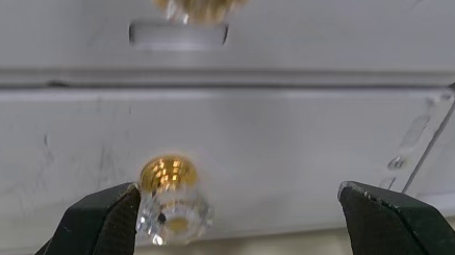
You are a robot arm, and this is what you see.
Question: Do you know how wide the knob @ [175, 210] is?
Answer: 1.6 centimeters wide.

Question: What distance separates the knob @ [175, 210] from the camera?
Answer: Somewhere near 9.5 centimeters.

